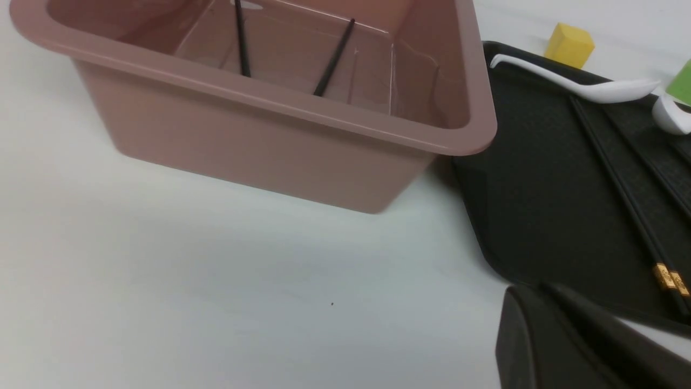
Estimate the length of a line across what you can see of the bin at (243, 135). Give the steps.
Real span: about 20.0 cm
Edges: (95, 106), (494, 106)
Span in the image = 494 - 95 = 399 px
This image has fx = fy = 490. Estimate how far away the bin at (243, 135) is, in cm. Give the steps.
Distance = focal length * real span / span in the image = 490 * 20.0 / 399 = 24.6 cm
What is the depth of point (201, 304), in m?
0.231
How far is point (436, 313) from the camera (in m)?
0.263
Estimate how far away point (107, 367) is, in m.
0.200
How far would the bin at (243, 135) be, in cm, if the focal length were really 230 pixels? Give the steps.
Distance = focal length * real span / span in the image = 230 * 20.0 / 399 = 11.5 cm
